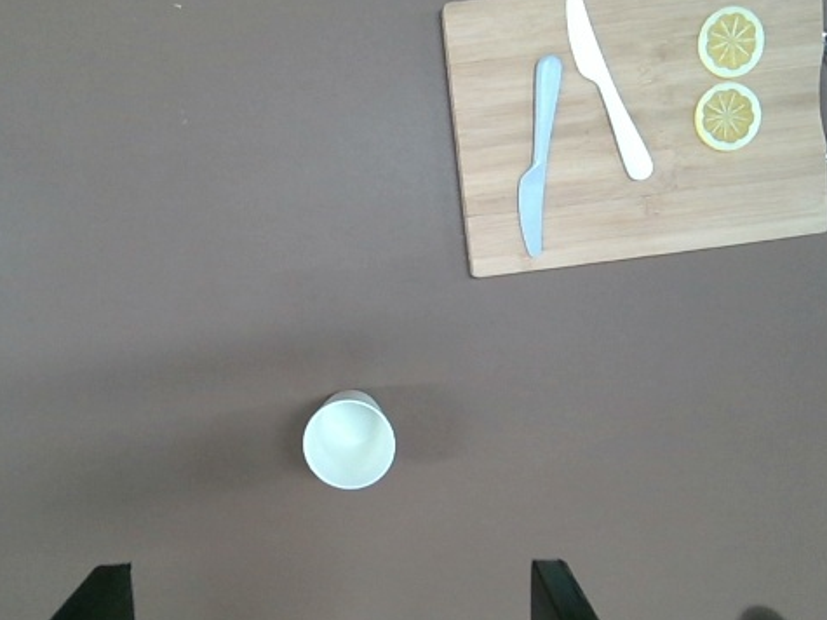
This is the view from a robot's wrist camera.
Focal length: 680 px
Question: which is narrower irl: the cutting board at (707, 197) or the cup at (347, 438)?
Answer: The cup

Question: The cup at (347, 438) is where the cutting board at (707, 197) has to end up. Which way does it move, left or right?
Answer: Left

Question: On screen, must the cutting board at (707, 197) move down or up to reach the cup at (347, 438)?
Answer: Down

